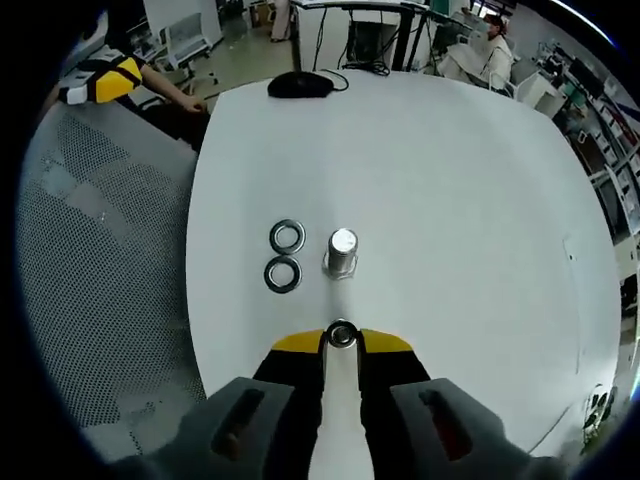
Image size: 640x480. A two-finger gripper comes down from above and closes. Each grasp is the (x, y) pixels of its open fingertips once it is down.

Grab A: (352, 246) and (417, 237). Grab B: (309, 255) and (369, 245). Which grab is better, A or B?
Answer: B

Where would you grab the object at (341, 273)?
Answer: [[304, 257], [376, 251]]

